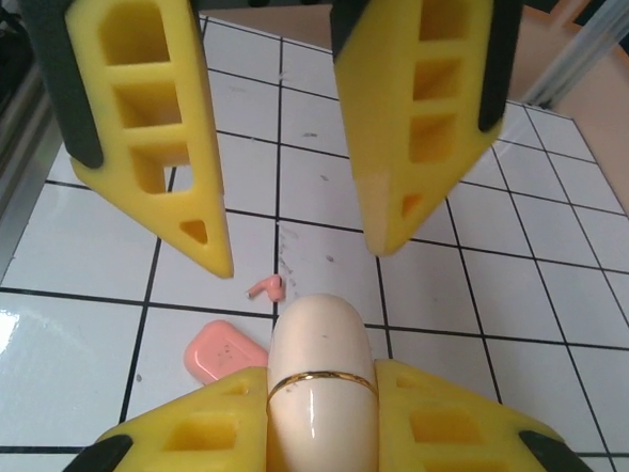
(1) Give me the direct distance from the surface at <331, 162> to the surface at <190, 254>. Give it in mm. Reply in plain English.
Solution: The straight-line distance between the surface at <331, 162> and the surface at <190, 254> is 386 mm.
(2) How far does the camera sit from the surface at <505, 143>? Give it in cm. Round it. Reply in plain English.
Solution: From the lens, the surface at <505, 143> is about 60 cm away.
